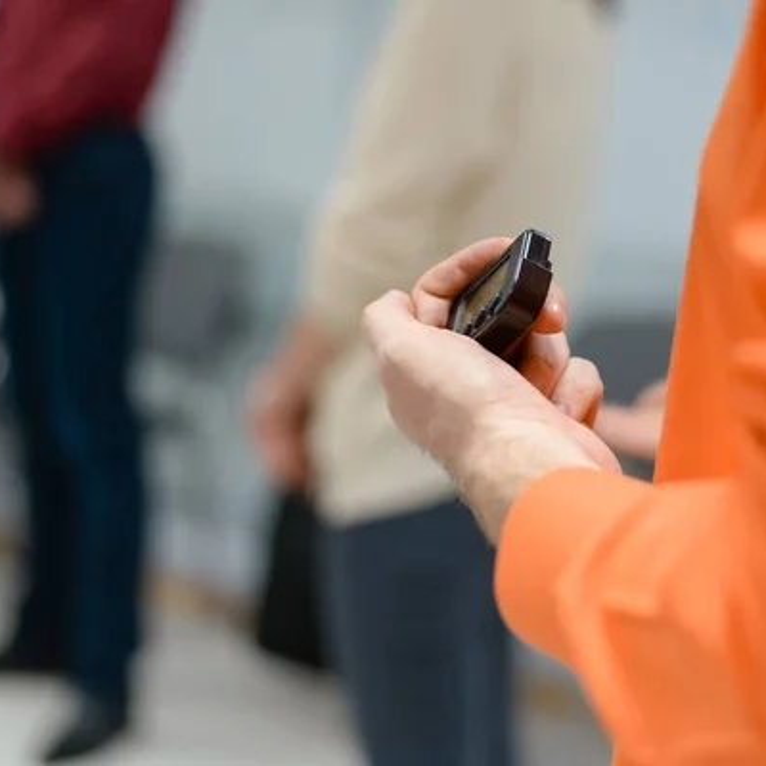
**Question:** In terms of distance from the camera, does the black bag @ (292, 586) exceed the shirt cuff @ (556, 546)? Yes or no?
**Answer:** yes

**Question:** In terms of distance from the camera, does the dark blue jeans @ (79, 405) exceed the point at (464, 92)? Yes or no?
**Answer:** yes

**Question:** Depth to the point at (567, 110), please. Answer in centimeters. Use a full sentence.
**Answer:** From the lens, the point at (567, 110) is about 219.3 cm away.

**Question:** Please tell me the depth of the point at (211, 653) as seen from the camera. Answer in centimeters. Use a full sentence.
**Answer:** The camera sees the point at (211, 653) at a depth of 386.8 cm.

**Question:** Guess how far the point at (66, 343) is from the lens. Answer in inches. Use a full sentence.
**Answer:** The camera is separated from the point at (66, 343) by 120.5 in.

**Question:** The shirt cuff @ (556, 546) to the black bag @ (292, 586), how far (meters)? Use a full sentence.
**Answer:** The actual distance between the shirt cuff @ (556, 546) and the black bag @ (292, 586) is close to 2.438 m.

